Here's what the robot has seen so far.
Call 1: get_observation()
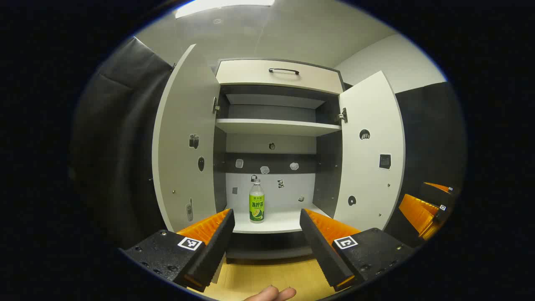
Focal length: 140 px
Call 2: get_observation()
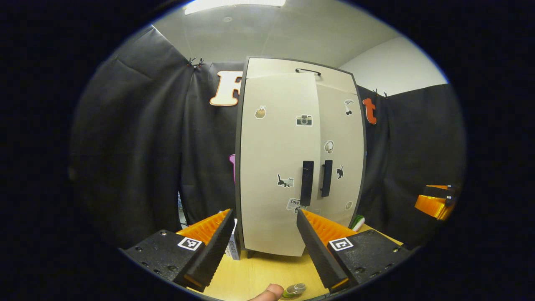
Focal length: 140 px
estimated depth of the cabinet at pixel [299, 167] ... 0.36 m
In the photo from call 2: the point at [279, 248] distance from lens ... 0.38 m
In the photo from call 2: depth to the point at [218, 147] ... 0.74 m
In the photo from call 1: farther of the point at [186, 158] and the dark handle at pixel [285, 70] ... the dark handle at pixel [285, 70]
